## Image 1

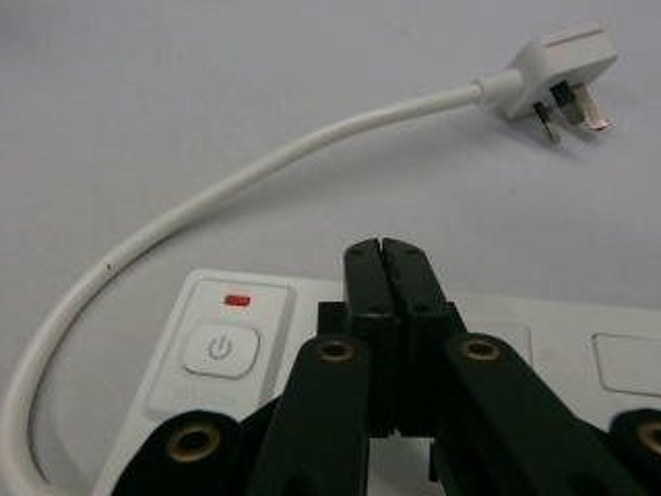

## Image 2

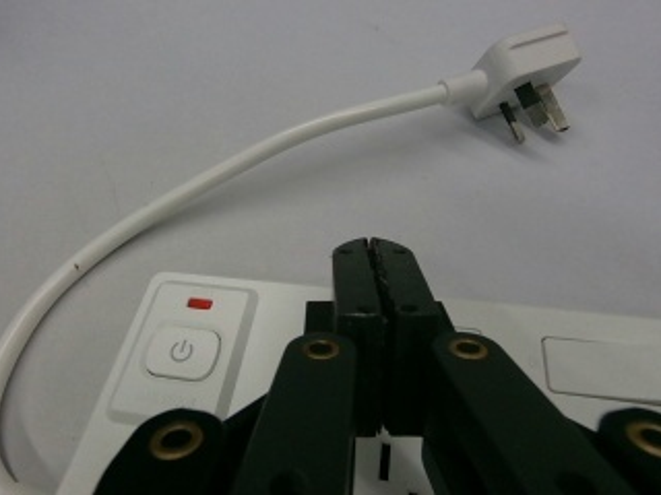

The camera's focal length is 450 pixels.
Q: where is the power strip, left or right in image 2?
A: Left
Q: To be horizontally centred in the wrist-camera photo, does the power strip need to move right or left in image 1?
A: Left
